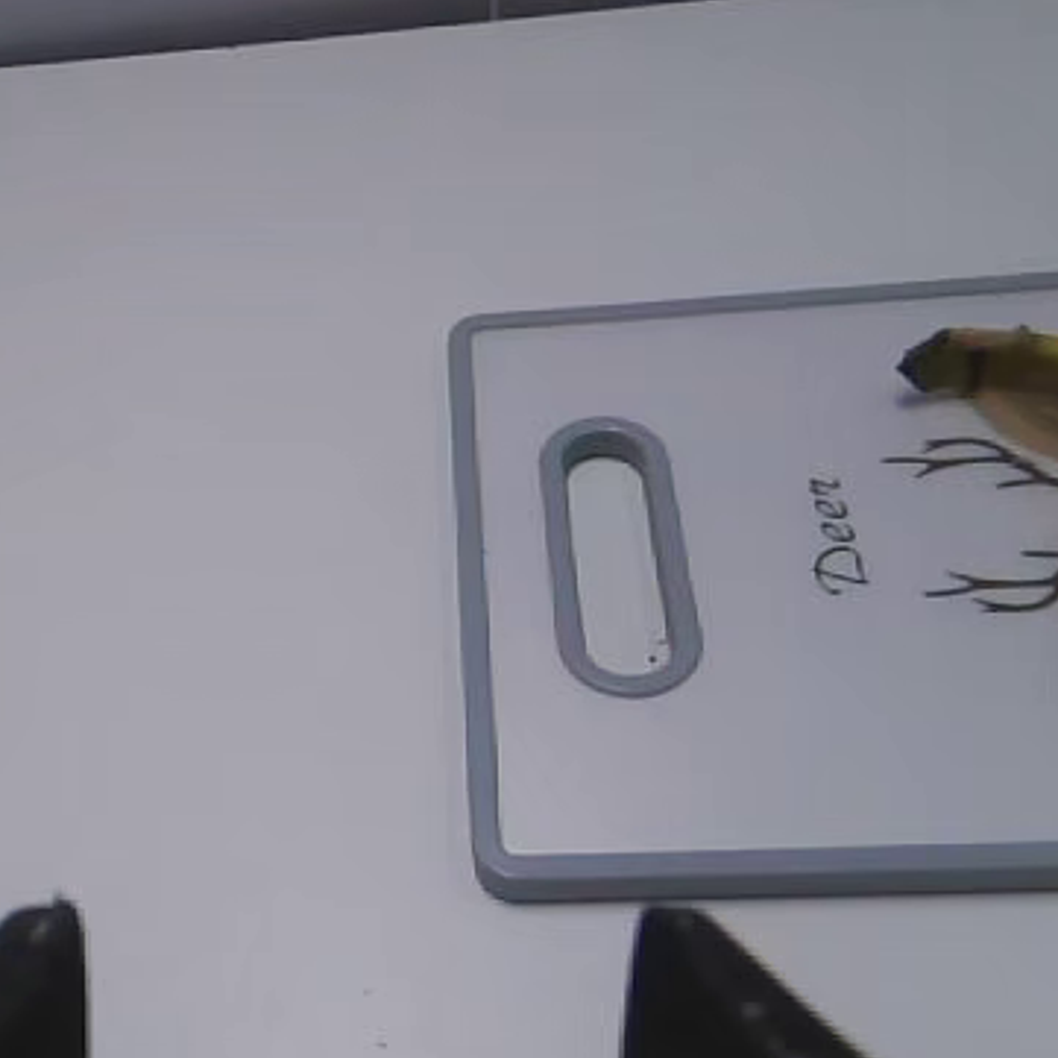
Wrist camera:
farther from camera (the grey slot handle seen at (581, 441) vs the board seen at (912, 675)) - The grey slot handle.
